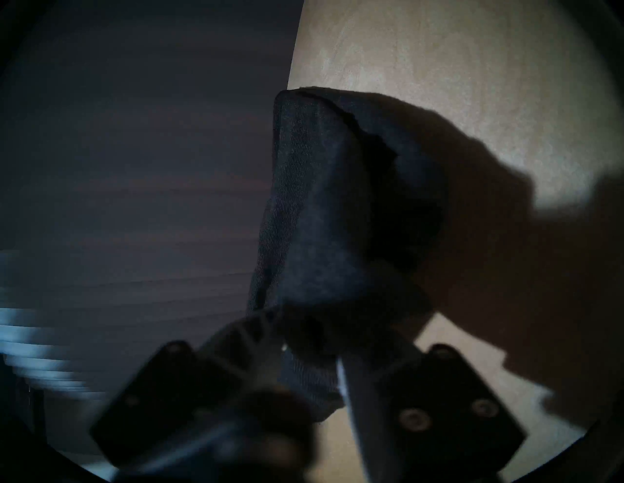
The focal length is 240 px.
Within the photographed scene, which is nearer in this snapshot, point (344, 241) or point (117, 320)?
point (344, 241)

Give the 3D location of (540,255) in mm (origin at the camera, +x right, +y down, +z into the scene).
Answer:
(78, 5, 67)

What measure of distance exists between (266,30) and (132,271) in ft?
3.456

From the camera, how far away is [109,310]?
1066mm

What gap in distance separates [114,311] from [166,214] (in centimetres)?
70.0

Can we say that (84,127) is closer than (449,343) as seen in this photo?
No

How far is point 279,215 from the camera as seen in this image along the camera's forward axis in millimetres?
225

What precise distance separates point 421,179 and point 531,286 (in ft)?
0.190

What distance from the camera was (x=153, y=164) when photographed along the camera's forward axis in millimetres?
719

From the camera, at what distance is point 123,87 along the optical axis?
21.07 inches

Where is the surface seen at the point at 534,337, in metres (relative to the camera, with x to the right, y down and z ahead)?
(0.080, 0.034, 0.068)

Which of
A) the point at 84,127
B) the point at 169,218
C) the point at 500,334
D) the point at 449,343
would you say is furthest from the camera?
the point at 169,218

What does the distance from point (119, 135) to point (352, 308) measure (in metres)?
0.858

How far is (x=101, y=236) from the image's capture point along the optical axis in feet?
2.663

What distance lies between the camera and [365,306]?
0.294 feet

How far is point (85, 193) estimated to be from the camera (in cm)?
68.6

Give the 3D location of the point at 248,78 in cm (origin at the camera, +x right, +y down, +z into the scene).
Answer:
(-17.6, -47.3, 64.3)

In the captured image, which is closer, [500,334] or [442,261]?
[500,334]

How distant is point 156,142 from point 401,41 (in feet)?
2.610

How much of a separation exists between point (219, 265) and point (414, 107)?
1.138 meters

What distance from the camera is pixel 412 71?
107mm

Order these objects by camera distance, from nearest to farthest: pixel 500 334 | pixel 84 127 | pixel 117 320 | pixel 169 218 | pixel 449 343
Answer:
pixel 500 334
pixel 449 343
pixel 84 127
pixel 169 218
pixel 117 320

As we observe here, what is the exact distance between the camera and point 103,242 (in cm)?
83.0
